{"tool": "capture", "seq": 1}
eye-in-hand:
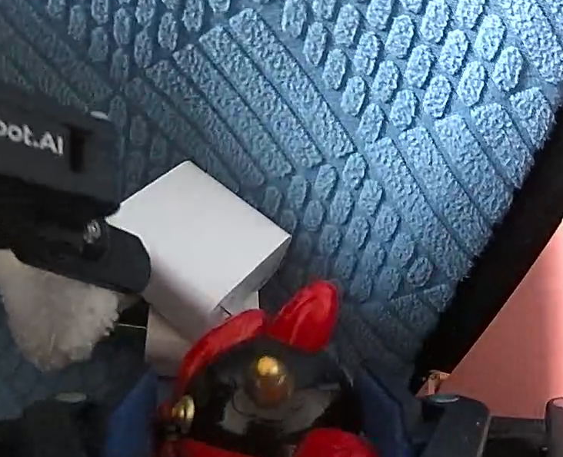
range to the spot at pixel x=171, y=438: 0.123 m
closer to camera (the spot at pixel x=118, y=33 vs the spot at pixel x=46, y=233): the spot at pixel x=46, y=233
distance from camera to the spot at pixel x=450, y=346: 0.238 m
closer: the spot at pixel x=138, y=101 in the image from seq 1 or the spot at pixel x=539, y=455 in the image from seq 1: the spot at pixel x=539, y=455 in the image from seq 1
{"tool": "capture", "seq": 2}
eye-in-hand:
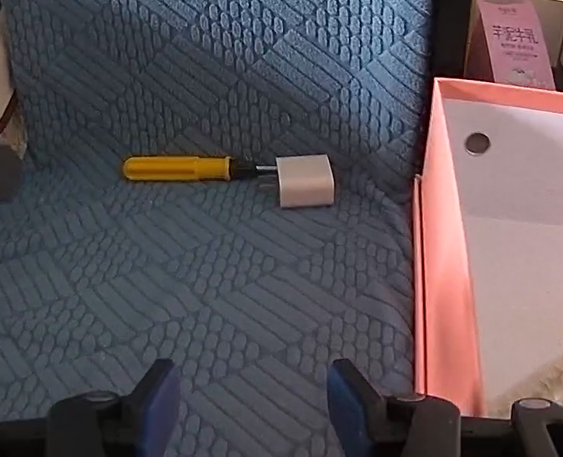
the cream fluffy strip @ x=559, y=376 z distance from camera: 0.245 m
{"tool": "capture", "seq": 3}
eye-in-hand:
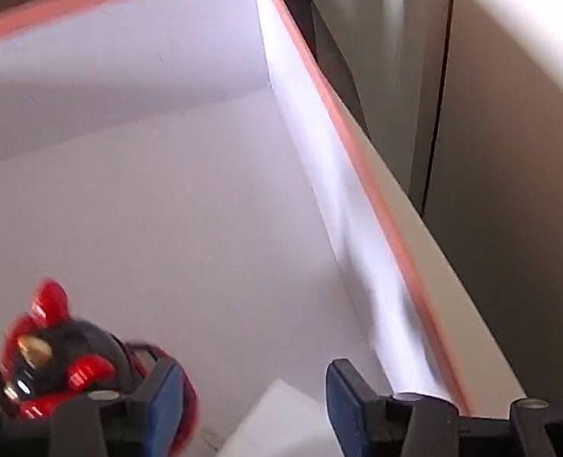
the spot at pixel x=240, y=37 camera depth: 0.379 m
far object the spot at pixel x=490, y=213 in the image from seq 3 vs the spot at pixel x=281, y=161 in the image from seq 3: the spot at pixel x=490, y=213 in the image from seq 3
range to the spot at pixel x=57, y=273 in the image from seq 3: 0.335 m
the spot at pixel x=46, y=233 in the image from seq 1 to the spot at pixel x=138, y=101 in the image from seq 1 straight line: 0.088 m
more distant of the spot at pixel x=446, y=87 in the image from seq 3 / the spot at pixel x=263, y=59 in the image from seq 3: the spot at pixel x=446, y=87 in the image from seq 3
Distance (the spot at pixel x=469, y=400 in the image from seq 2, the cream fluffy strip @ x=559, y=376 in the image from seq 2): 0.087 m
